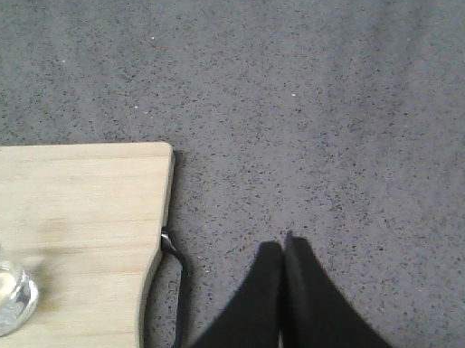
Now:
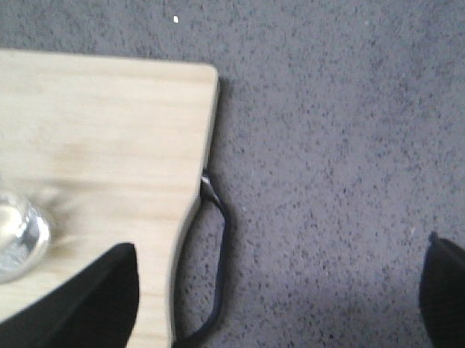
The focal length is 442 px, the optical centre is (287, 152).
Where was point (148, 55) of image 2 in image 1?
[114, 138]
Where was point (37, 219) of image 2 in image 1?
[28, 281]
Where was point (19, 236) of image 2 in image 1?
[13, 296]
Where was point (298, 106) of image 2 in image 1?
[241, 167]
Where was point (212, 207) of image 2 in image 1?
[172, 258]
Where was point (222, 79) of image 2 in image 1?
[176, 152]
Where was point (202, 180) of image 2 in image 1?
[161, 236]
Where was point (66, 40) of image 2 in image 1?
[44, 133]
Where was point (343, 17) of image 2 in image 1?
[274, 92]
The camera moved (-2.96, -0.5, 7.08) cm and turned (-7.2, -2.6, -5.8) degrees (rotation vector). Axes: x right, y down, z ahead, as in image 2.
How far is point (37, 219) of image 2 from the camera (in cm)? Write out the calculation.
In image 1: (28, 281)
Lens distortion: small
Corrected for the turn = (28, 281) rotated by (7.2, 2.6, 5.8) degrees = (52, 196)
Parallax in y = 196 - 219 = -23 px
Pixels from centre = 196 - 152 = 44 px
Depth = (focal length * move down - pixels from centre * move ahead) / parallax = (442 * (-0.5) - 44 * 7.08) / (-23) = (-221 - 311.52) / (-23) = -532.52 / (-23) = 23.2 cm
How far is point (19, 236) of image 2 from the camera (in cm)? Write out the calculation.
In image 1: (13, 296)
Lens distortion: small
Corrected for the turn = (13, 296) rotated by (7.2, 2.6, 5.8) degrees = (37, 208)
Parallax in y = 208 - 236 = -28 px
Pixels from centre = 208 - 152 = 56 px
Depth = (focal length * move down - pixels from centre * move ahead) / parallax = (442 * (-0.5) - 56 * 7.08) / (-28) = (-221 - 396.48) / (-28) = -617.48 / (-28) = 22.1 cm
